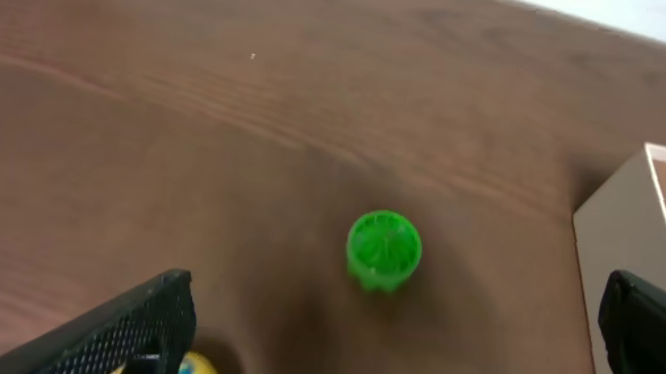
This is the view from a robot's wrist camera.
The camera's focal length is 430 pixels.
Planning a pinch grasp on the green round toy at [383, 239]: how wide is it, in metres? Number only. 0.052
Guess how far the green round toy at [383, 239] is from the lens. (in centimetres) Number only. 29.6
